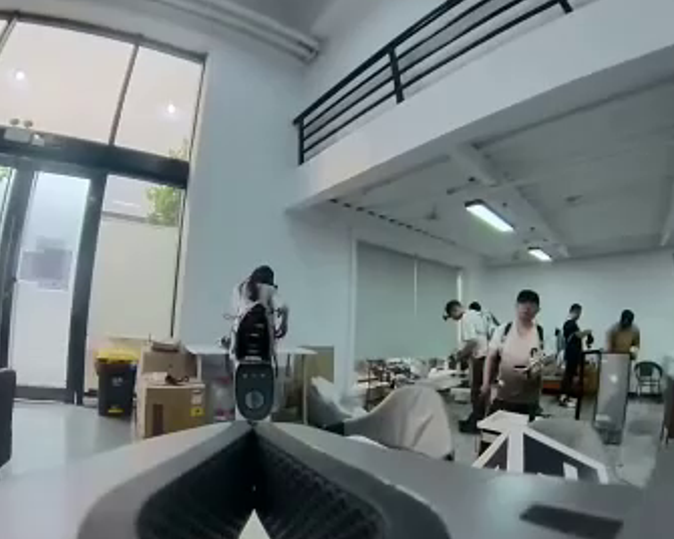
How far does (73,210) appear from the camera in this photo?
2.280 m

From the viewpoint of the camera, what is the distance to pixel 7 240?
177.3 centimetres

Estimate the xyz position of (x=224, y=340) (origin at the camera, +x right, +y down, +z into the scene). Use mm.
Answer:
(-989, 652, 2549)

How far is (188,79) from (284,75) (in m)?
1.397

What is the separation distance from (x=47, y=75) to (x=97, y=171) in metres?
1.423

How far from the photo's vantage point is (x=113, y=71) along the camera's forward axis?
8.578 feet

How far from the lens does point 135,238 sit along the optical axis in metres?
2.717

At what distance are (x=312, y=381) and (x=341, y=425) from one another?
225.2 cm

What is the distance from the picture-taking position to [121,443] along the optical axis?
5.619 feet

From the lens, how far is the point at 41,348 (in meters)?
1.953

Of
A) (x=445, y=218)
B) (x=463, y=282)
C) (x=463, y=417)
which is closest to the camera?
(x=463, y=417)

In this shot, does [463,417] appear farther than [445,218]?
No

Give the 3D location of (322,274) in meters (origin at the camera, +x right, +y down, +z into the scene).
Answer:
(-0.179, 0.066, 4.031)

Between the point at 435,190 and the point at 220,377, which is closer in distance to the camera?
the point at 220,377

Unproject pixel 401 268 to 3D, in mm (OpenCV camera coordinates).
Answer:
(1093, -18, 5302)

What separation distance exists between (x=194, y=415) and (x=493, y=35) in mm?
3809

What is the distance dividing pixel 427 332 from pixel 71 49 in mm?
6963

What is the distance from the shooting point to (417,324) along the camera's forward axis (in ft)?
18.028

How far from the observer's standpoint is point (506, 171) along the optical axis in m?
3.196

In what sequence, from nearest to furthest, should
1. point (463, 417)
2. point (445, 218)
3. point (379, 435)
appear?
point (379, 435)
point (463, 417)
point (445, 218)

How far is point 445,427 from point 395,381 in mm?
3560

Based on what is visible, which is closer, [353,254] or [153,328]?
[153,328]

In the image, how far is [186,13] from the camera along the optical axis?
287.9 centimetres
